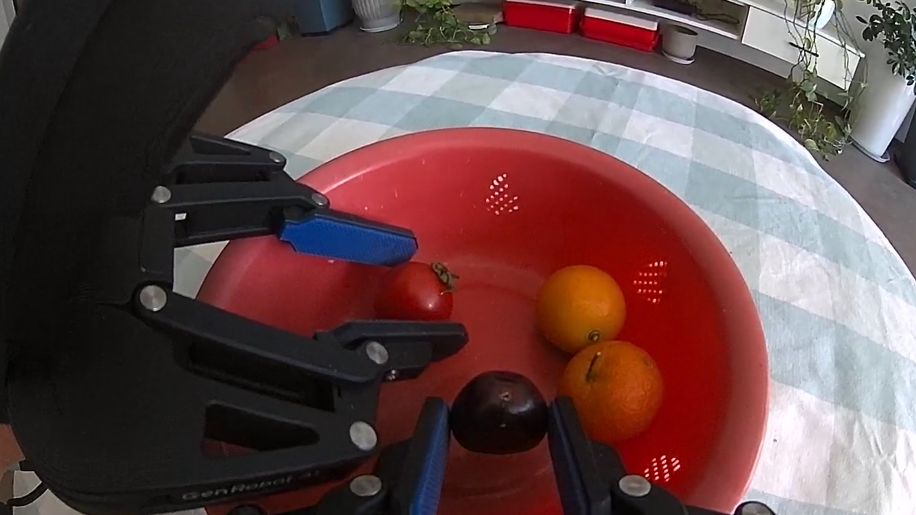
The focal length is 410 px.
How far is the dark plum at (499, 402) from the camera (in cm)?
12.2
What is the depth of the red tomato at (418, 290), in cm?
16.5
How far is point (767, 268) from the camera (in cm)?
20.1
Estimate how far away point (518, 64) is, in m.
0.354
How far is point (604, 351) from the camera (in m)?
0.137
